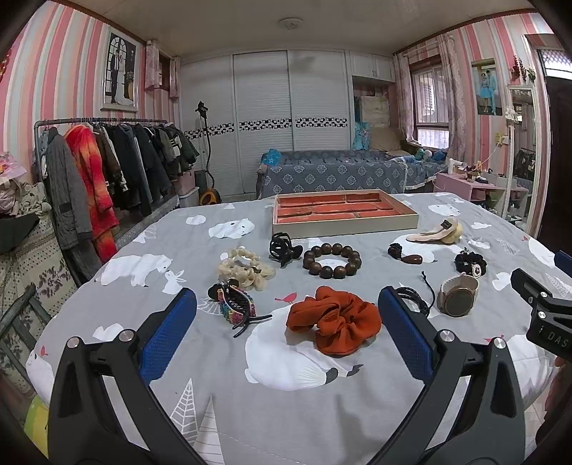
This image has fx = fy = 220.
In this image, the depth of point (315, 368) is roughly 7.1 in.
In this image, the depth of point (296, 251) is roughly 14.7 in.
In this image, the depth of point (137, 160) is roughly 57.0 in.
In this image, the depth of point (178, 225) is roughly 21.7 in.
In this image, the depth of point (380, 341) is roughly 7.8 in.
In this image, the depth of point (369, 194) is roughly 25.9 in.
